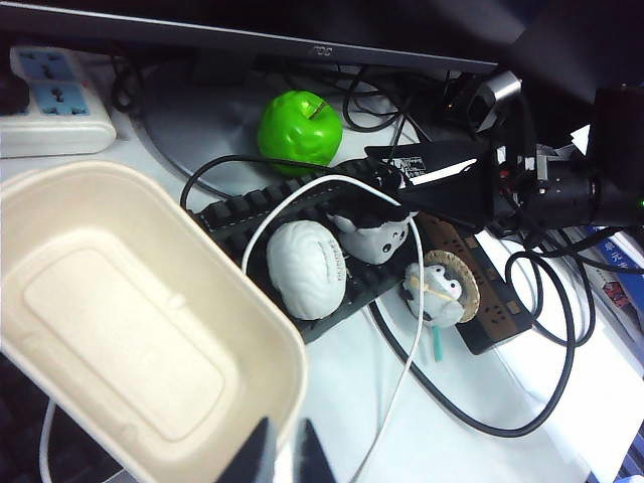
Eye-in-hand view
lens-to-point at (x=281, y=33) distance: 347 millimeters
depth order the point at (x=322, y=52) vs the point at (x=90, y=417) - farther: the point at (x=322, y=52)
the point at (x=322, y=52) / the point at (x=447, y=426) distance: 340 millimeters
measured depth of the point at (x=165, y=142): 411 millimeters
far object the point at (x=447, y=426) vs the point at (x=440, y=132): the point at (x=440, y=132)
